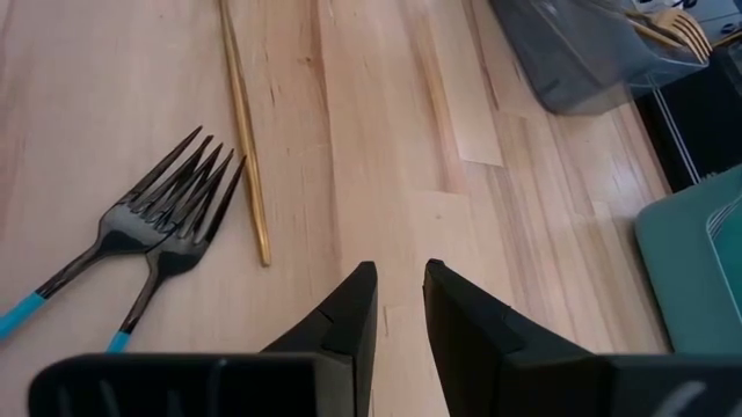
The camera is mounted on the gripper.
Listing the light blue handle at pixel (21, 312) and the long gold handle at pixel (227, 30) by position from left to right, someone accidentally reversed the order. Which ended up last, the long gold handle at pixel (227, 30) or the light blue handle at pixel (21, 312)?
the light blue handle
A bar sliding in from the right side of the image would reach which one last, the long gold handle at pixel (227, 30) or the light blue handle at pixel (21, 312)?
the light blue handle
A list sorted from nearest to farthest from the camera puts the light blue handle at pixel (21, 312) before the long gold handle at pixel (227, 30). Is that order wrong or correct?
correct
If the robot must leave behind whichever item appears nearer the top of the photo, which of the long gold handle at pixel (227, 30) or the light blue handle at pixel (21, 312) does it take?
the light blue handle
